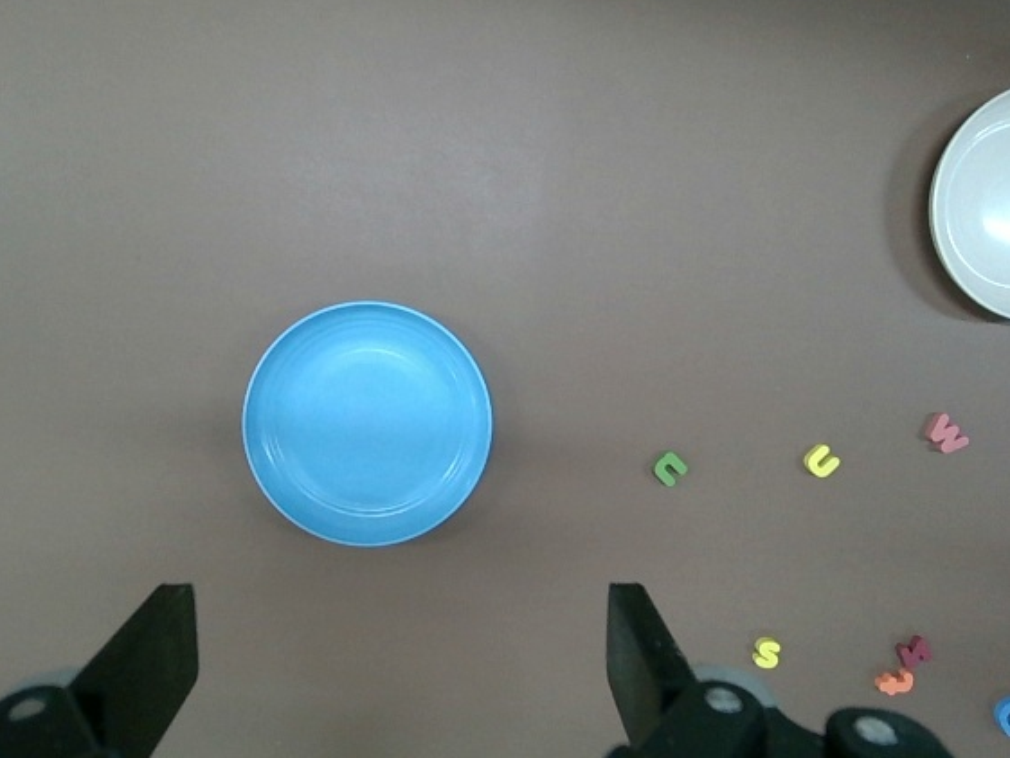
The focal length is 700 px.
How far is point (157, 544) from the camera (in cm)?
57.9
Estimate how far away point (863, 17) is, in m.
0.573
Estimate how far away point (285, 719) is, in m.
0.594
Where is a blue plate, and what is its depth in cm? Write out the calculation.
Location: (368, 402)
Edges: (243, 424), (490, 424)
Size in the image = 490 - 243 = 247 px
Real size ~ 19.8 cm
Distance = focal length * real size / size in the image = 700 * 19.8 / 247 = 56.1 cm
